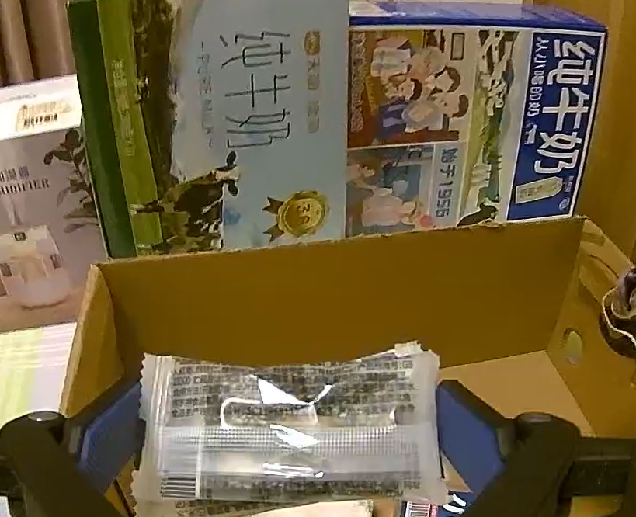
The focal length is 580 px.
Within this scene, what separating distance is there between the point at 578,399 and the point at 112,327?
336mm

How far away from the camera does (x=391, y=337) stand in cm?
40.5

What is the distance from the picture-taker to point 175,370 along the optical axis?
141 millimetres

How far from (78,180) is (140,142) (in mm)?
56

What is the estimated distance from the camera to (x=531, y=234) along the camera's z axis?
1.228ft

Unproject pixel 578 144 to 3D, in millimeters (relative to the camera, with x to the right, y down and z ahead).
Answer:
(275, -118, 560)

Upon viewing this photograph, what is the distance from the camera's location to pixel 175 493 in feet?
0.423

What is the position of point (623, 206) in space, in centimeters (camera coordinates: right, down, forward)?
(46.6, -7.7, 79.6)

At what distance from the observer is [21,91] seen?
425mm

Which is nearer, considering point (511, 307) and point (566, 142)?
point (511, 307)

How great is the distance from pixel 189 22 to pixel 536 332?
13.70 inches

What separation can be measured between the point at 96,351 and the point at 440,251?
0.717 feet

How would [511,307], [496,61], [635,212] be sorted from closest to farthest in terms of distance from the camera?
[511,307], [496,61], [635,212]

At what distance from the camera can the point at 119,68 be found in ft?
1.209

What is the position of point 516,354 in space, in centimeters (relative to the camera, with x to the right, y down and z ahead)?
(16.0, 7.8, 44.6)

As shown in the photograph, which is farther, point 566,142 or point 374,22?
point 566,142

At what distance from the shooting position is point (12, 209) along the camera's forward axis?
0.399 m

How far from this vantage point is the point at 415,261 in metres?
0.369

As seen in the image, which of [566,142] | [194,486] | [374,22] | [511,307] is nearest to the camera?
[194,486]

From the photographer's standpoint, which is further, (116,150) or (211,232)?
(211,232)

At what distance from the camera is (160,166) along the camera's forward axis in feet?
1.386

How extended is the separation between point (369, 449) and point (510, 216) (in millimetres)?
507

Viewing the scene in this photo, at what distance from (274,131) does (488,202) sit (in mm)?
255
